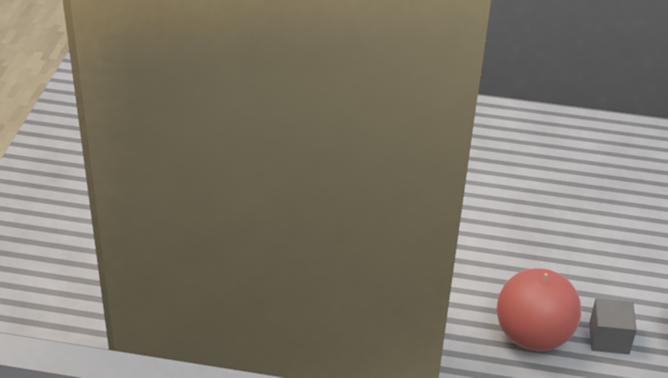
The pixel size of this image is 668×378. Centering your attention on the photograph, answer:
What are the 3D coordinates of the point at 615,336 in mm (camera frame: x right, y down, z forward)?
(276, 145, 1167)

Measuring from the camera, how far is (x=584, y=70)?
1.645 metres

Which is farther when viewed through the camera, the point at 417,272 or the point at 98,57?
the point at 417,272

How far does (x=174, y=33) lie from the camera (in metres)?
0.683

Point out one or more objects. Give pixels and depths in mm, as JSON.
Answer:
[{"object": "block", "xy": [612, 326], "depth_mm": 1160}]

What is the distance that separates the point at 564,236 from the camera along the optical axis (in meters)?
1.313

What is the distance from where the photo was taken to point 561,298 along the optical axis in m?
1.140

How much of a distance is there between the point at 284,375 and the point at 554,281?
0.367 metres

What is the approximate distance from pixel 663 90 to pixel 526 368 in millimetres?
630

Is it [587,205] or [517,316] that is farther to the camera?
[587,205]

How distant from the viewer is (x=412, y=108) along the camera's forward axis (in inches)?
29.07

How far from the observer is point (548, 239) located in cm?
130.8

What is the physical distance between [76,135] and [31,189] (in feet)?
0.345

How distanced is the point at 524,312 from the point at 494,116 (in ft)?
1.305

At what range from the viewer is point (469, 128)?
0.759m

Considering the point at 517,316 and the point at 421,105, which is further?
the point at 517,316

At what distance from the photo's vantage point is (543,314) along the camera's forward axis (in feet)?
3.717

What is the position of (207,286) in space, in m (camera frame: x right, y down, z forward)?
(-0.087, 0.067, 0.818)
